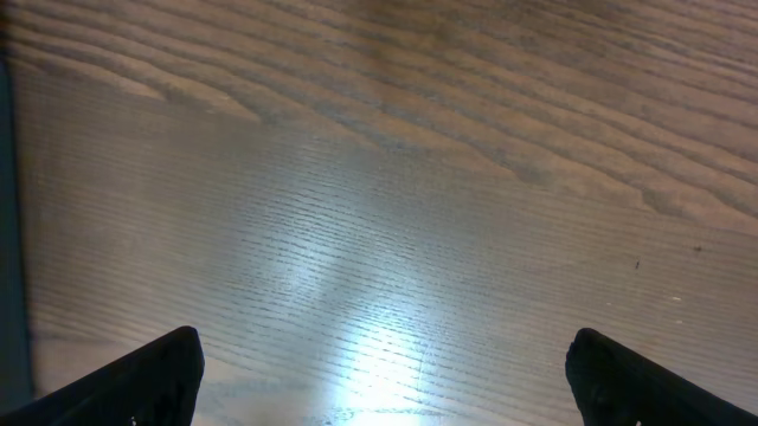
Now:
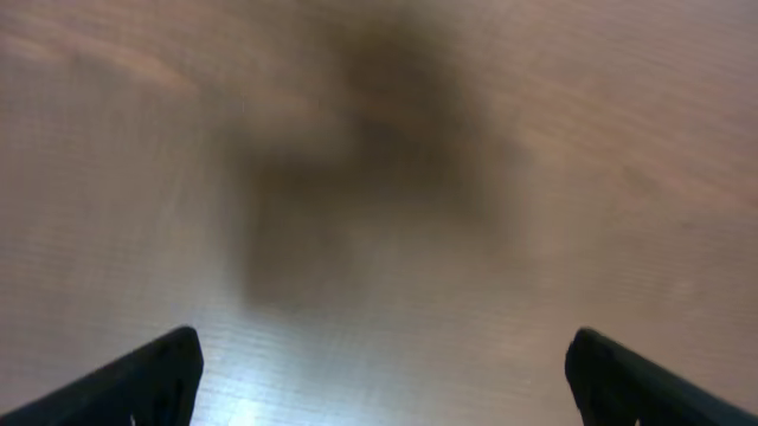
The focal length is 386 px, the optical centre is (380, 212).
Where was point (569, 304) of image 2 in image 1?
[555, 305]
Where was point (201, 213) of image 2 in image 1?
[268, 218]
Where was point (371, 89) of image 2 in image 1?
[403, 116]
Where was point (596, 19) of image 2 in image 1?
[666, 27]
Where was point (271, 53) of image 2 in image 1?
[316, 84]
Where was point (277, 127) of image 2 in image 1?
[322, 151]
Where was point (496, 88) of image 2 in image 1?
[527, 113]
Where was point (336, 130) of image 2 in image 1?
[371, 155]
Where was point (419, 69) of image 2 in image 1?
[451, 95]
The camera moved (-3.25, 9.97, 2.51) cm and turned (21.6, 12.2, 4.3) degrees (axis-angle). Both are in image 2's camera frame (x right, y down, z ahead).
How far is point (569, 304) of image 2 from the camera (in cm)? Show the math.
Match in image 1: (555, 305)
Lens distortion: small
Corrected for the turn = (555, 305) rotated by (-21.6, -12.2, -4.3) degrees = (496, 455)
Parallax in y = 455 - 304 = 151 px
Pixels from centre = 455 - 212 = 243 px
Depth = (focal length * move down - pixels from centre * move ahead) / parallax = (386 * 9.97 - 243 * 2.51) / 151 = (3848.42 - 609.93) / 151 = 3238.49 / 151 = 21.4 cm
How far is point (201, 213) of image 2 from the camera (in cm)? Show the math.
Match in image 1: (268, 218)
Lens distortion: small
Corrected for the turn = (268, 218) rotated by (-21.6, -12.2, -4.3) degrees = (162, 395)
Parallax in y = 395 - 213 = 182 px
Pixels from centre = 395 - 212 = 183 px
Depth = (focal length * move down - pixels from centre * move ahead) / parallax = (386 * 9.97 - 183 * 2.51) / 182 = (3848.42 - 459.33) / 182 = 3389.09 / 182 = 18.6 cm
